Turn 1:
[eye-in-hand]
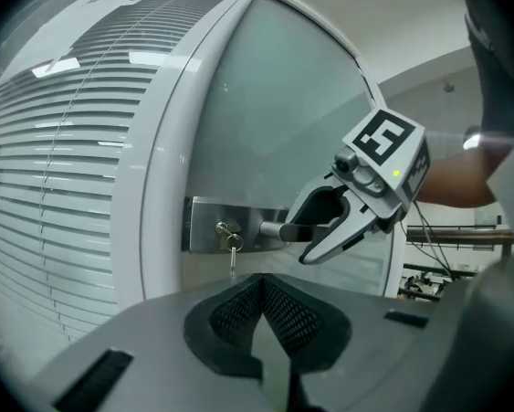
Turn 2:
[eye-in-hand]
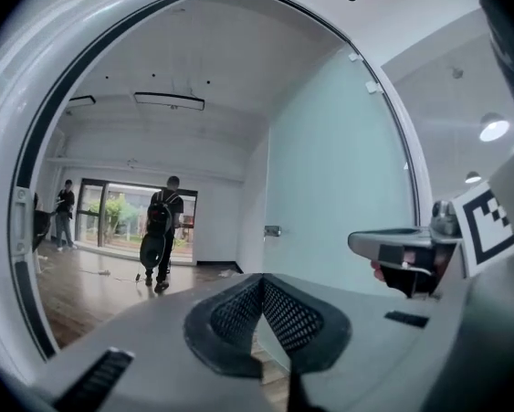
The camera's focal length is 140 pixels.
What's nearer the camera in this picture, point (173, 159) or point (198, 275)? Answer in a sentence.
Looking at point (173, 159) and point (198, 275), what sits nearer the lens is point (198, 275).
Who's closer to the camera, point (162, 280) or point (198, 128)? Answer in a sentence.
Of point (198, 128) and point (162, 280), the one nearer the lens is point (162, 280).
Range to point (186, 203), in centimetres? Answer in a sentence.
Relative to the camera, point (186, 203) sits at a depth of 317.6 cm.
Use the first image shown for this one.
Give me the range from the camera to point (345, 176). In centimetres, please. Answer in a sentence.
The z-distance from the camera to point (345, 176) is 15.6 cm.
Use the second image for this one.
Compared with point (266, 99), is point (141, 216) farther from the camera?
Yes
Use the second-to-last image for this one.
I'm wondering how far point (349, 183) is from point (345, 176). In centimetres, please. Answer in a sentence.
Point (349, 183) lies at a distance from point (345, 176) of about 1.1 cm.
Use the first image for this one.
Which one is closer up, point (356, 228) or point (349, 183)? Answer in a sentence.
Of point (356, 228) and point (349, 183), the lower depth value goes to point (356, 228).
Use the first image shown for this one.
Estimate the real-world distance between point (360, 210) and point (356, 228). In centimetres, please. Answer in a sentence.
Point (356, 228) lies at a distance from point (360, 210) of about 2.3 cm.
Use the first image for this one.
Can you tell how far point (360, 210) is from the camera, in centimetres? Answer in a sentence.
Relative to the camera, point (360, 210) sits at a depth of 13.6 cm.
